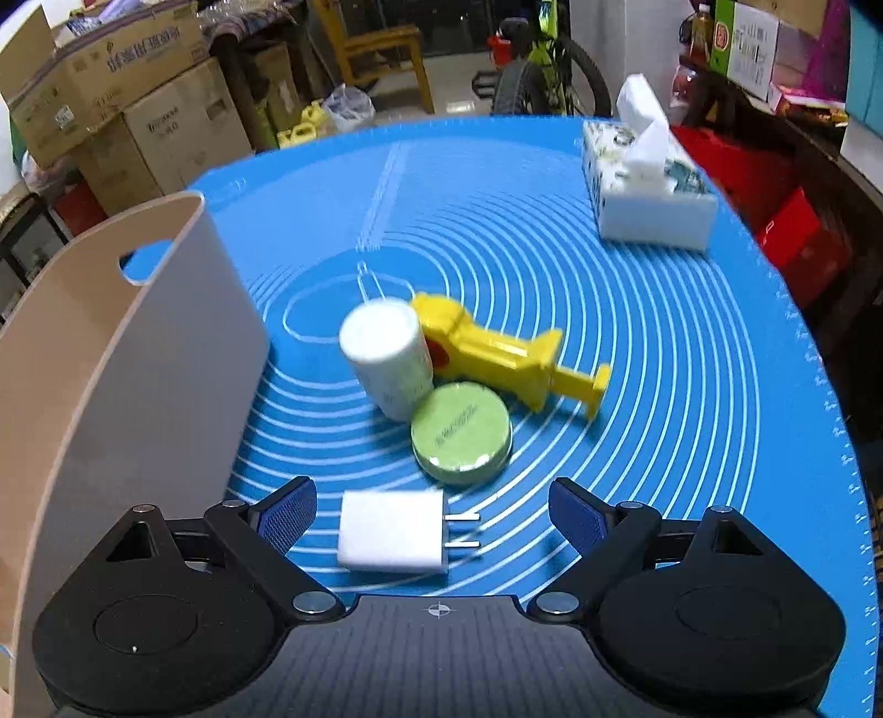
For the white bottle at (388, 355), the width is 3.5 centimeters.
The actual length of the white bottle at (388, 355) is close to 5.6 centimeters.
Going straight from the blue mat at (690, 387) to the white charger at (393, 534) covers 17.8 centimeters.
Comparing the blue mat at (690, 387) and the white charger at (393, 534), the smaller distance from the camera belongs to the white charger.
